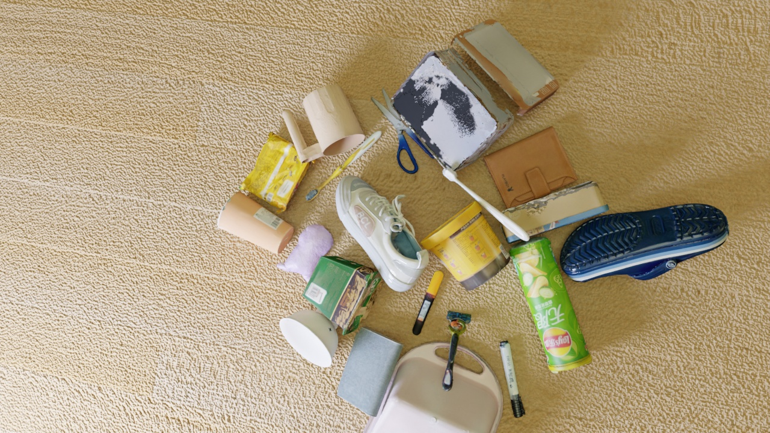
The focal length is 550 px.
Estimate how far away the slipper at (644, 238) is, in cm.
90.0
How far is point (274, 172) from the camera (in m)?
1.010
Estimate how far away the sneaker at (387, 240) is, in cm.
93.7
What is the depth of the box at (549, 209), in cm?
92.3
